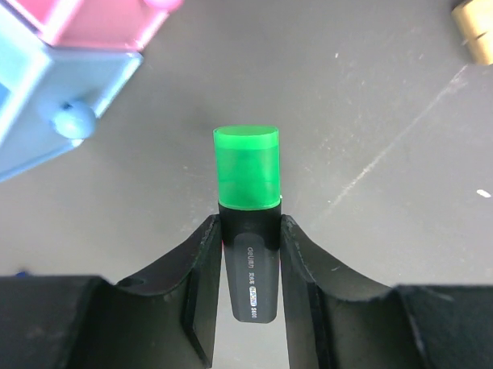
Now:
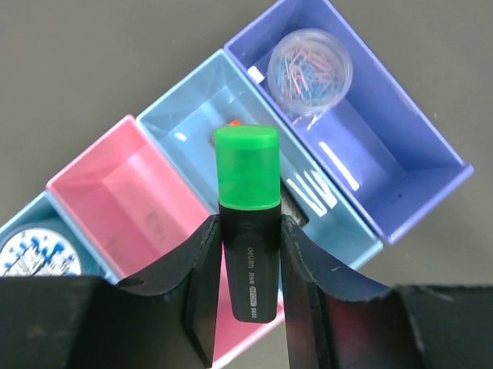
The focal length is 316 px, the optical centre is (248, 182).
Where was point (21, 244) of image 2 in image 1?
out of view
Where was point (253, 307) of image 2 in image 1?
moved
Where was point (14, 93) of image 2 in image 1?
out of view
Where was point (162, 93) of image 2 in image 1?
out of view
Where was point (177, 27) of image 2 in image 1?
out of view
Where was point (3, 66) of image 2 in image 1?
out of view
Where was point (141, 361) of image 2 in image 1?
on the gripper
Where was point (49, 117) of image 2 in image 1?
out of view
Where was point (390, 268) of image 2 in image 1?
out of view
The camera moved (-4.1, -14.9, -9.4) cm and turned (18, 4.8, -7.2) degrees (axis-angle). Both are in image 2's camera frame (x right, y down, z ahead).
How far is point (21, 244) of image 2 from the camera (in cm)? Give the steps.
Match in image 1: out of view, so can't triangulate
Estimated depth: about 20.4 cm
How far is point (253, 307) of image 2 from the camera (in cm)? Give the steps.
Match in image 1: it moved, so can't triangulate
Estimated depth: about 15.2 cm
